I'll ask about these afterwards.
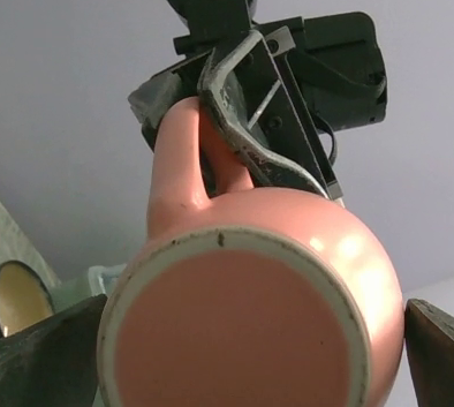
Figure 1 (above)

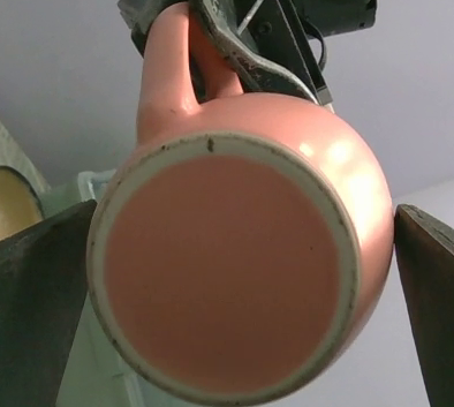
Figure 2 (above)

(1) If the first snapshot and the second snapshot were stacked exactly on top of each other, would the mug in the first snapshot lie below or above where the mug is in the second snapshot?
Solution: below
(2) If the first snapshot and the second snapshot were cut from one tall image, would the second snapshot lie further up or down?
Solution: down
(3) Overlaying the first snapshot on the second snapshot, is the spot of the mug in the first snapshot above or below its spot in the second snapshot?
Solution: below
